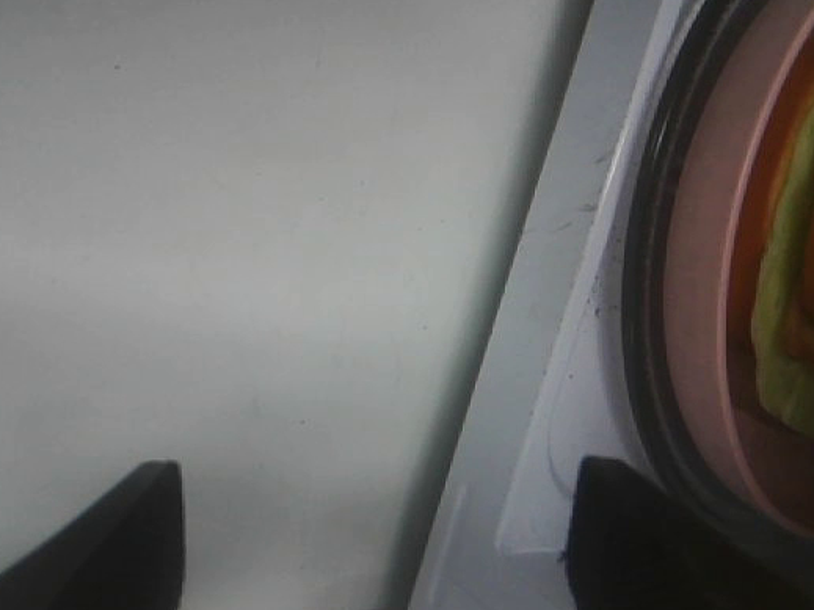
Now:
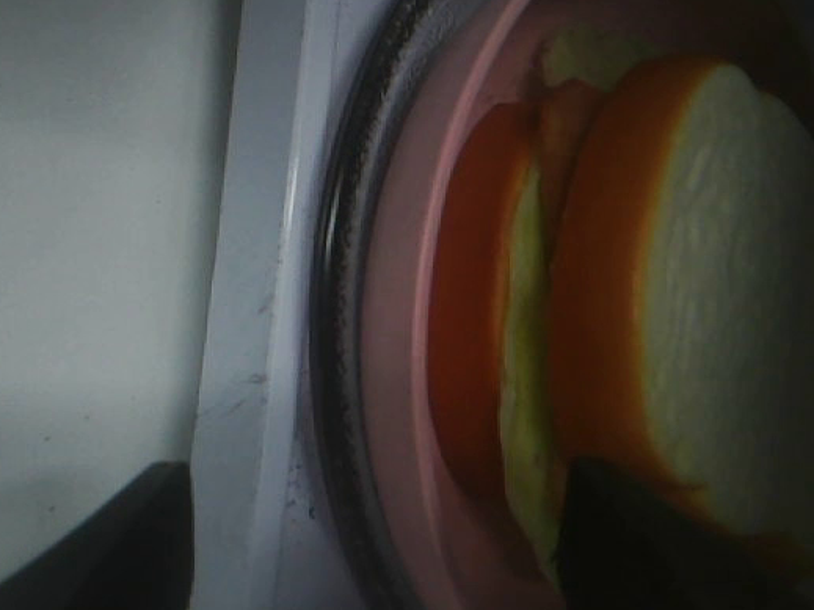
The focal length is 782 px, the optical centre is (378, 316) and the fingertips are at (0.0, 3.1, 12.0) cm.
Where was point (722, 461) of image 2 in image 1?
out of view
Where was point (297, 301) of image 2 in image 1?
[628, 161]
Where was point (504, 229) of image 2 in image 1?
[794, 130]
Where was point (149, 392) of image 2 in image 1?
[481, 212]
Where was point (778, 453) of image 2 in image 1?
out of view
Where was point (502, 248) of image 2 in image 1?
[790, 143]
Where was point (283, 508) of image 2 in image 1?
[585, 302]
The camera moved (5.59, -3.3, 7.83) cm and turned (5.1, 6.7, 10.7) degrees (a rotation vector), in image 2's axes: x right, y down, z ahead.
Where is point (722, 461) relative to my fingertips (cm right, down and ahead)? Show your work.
Match in image 1: out of view, so can't triangulate
Depth by eye: about 17.4 cm
Right of the camera = (x - centre x) * depth / focal length = (722 - 378) * 17.4 / 782 = 7.7 cm
Down from the camera = (y - centre y) * depth / focal length = (461 - 316) * 17.4 / 782 = 3.2 cm
Offset = (right, down, depth) - fingertips = (7.7, 3.2, 17.4) - (0.0, 3.1, 12.0) = (7.7, 0.1, 5.4) cm
Is that point where the fingertips would close? no
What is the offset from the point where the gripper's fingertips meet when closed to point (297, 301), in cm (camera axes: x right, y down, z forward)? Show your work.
Match in image 1: (628, 161)
Lens distortion: small
With the camera's turn undone = (628, 161) rotated by (-5.1, -6.7, -10.7) degrees = (503, 202)
Parallax in x = 503 - 297 = 206 px
Pixels from centre = 503 - 378 = 125 px
Depth = (focal length * move right - pixels from centre * move ahead) / parallax = (782 * 5.59 - 125 * 7.83) / 206 = (4371.38 - 978.75) / 206 = 3392.63 / 206 = 16.5 cm
Right of the camera = (x - centre x) * depth / focal length = (297 - 378) * 16.5 / 782 = -1.7 cm
Down from the camera = (y - centre y) * depth / focal length = (301 - 316) * 16.5 / 782 = -0.3 cm
Offset = (right, down, depth) - fingertips = (-1.7, -0.3, 16.5) - (0.0, 3.1, 12.0) = (-1.7, -3.4, 4.5) cm
Is that point where the fingertips would close? no
